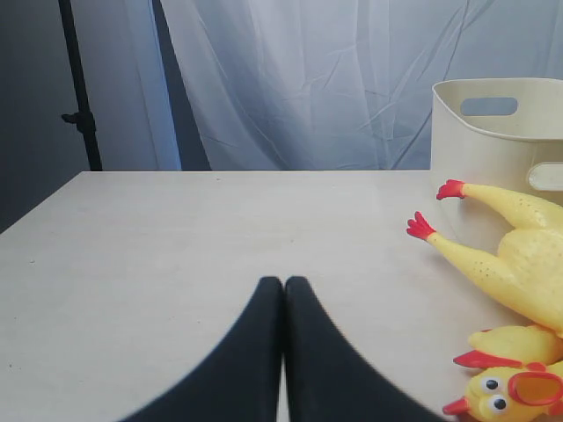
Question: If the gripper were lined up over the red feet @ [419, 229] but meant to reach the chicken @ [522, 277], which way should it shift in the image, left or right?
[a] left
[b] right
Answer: [b]

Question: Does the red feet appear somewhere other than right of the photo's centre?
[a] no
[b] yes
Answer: [a]

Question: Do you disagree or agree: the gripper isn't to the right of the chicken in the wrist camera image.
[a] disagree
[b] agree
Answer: [b]

